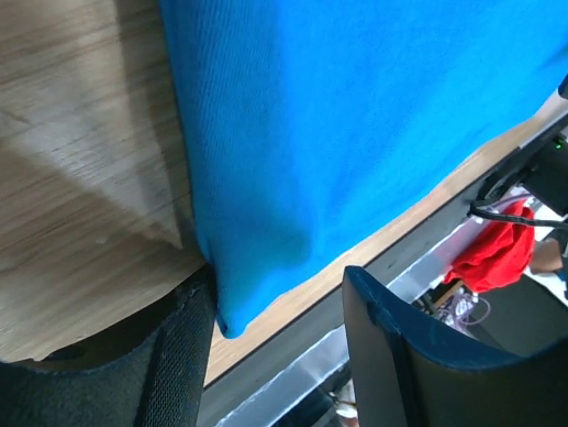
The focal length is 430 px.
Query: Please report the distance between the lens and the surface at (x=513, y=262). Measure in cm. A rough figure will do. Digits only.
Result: 78
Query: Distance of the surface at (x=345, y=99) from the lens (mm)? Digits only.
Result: 104
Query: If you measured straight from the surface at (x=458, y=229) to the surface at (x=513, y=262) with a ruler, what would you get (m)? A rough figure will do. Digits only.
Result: 0.35
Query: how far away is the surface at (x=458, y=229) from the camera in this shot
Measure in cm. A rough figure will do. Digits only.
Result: 51
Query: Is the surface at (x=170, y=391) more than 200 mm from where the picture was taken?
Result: No.
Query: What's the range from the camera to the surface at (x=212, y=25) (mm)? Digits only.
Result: 68
